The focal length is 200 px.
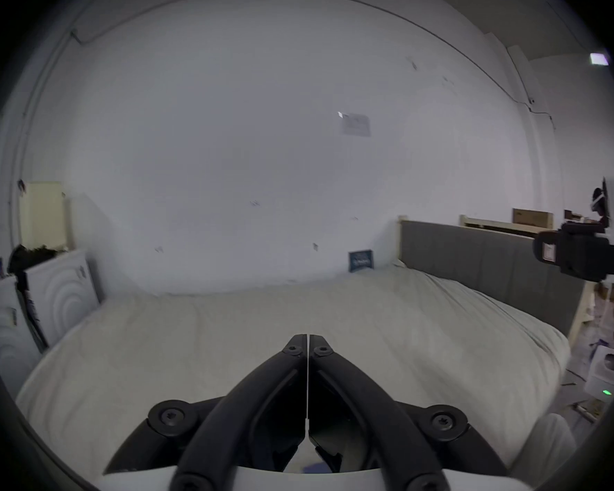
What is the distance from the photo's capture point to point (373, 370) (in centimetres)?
42.6

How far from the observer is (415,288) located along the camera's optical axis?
836mm

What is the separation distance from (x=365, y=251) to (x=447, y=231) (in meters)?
0.571

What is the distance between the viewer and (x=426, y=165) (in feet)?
4.305

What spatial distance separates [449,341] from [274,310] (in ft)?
2.162

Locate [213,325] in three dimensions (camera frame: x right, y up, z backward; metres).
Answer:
(-0.355, -0.301, -0.657)

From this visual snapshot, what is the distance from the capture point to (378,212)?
1.273 m

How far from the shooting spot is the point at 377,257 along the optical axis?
132.4 centimetres

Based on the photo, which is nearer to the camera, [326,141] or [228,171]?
[228,171]

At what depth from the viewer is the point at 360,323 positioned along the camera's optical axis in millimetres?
639

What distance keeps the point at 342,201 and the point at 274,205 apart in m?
0.423

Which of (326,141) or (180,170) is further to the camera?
(326,141)

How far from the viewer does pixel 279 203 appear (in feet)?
3.665

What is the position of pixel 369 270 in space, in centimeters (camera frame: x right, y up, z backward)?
(39.7, -15.8, -121.6)

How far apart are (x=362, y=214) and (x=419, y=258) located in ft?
1.499

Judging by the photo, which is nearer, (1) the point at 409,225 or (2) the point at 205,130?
(2) the point at 205,130

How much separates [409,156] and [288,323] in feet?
4.573

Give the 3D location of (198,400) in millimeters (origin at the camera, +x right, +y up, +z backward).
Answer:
(-258, -361, -322)

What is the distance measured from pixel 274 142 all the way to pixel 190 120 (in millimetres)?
550

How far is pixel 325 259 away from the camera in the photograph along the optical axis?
123.7cm

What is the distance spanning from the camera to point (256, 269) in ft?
3.759
